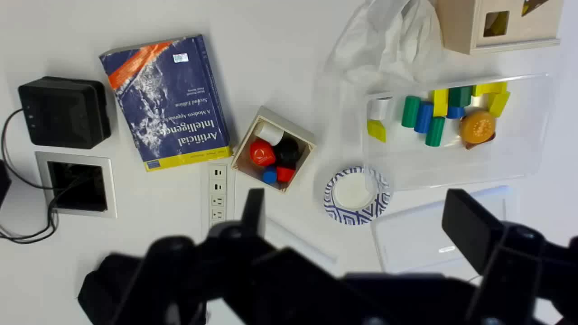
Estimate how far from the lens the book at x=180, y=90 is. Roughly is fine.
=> 639 millimetres.
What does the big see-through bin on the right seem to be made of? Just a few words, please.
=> Clear plastic
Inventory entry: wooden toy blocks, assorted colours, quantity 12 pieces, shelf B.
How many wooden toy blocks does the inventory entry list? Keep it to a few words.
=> 12 pieces
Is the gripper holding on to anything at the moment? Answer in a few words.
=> No, nothing
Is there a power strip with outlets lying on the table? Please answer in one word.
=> Yes
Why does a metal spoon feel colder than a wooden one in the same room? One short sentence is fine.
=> Metal conducts heat away from your hand faster than wood does.
